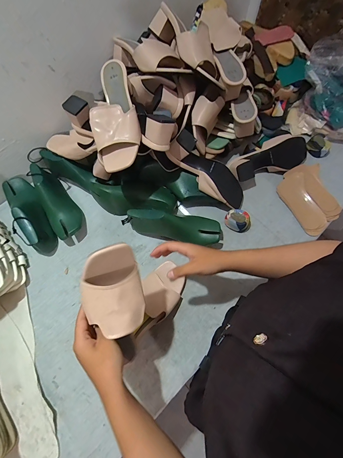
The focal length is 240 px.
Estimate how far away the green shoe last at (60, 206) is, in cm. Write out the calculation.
Edge pixels: (29, 166), (77, 232)
Actual span ≈ 22.1 cm
Span in the image = √((77 − 29)² + (232 − 166)²) = 82 px
Distance from the camera = focal length × actual span / span in the image = 240 × 22.1 / 82 = 64.7 cm
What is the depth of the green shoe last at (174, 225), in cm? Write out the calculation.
Edge pixels: (127, 218), (222, 234)
Actual span ≈ 24.7 cm
Span in the image = √((222 − 127)² + (234 − 218)²) = 96 px
Distance from the camera = focal length × actual span / span in the image = 240 × 24.7 / 96 = 61.8 cm
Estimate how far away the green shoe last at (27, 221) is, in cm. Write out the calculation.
Edge pixels: (13, 177), (47, 255)
Actual span ≈ 22.7 cm
Span in the image = √((47 − 13)² + (255 − 177)²) = 85 px
Distance from the camera = focal length × actual span / span in the image = 240 × 22.7 / 85 = 64.1 cm
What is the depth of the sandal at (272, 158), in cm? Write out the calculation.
Edge pixels: (235, 177), (305, 141)
Actual span ≈ 22.1 cm
Span in the image = √((305 − 235)² + (177 − 141)²) = 79 px
Distance from the camera = focal length × actual span / span in the image = 240 × 22.1 / 79 = 67.1 cm
